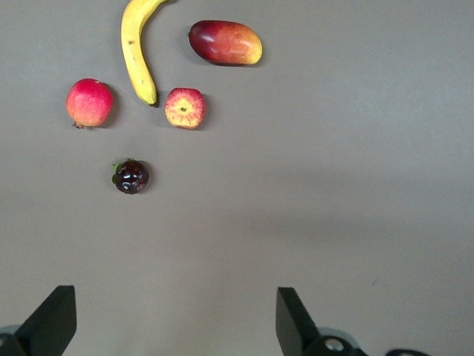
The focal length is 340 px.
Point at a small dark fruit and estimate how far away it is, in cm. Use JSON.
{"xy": [130, 176], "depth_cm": 58.8}
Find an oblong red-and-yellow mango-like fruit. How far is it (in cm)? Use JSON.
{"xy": [221, 41], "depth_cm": 53.7}
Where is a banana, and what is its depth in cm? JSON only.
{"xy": [142, 6], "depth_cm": 55.3}
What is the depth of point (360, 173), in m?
0.613
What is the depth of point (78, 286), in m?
0.680
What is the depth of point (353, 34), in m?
0.576
